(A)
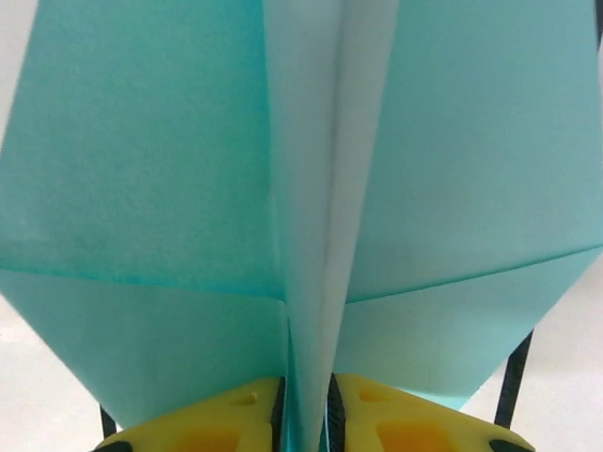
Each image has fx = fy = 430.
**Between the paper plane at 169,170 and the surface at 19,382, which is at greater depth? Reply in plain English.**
Between the surface at 19,382 and the paper plane at 169,170, the one that lies farther from the camera is the surface at 19,382.

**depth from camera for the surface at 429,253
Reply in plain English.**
The camera sees the surface at 429,253 at a depth of 91 millimetres.

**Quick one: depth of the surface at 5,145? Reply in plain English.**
Measured from the camera, the surface at 5,145 is 89 millimetres away.

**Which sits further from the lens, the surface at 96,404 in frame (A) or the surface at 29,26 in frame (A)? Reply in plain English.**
Given the surface at 29,26 in frame (A) and the surface at 96,404 in frame (A), the farther one from the lens is the surface at 96,404 in frame (A).

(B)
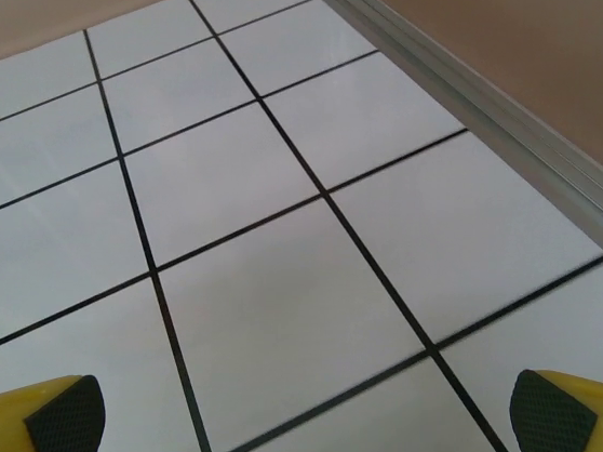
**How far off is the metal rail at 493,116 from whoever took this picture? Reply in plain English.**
Measured from the camera, the metal rail at 493,116 is 255 millimetres away.

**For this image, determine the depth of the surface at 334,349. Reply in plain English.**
The surface at 334,349 has a depth from the camera of 182 millimetres.

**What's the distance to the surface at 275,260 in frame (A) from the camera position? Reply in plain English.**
From the lens, the surface at 275,260 in frame (A) is about 95 millimetres away.

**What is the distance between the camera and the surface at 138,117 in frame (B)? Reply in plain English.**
The depth of the surface at 138,117 in frame (B) is 303 millimetres.

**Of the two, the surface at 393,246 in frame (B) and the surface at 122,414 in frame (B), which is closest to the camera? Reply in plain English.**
Comparing the surface at 393,246 in frame (B) with the surface at 122,414 in frame (B), the nearer to the camera is the surface at 122,414 in frame (B).

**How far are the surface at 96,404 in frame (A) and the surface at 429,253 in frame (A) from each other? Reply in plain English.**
The distance separating the surface at 96,404 in frame (A) and the surface at 429,253 in frame (A) is roughly 94 millimetres.

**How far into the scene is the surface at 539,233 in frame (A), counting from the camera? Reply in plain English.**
Looking through the camera, the surface at 539,233 in frame (A) is about 88 millimetres away.

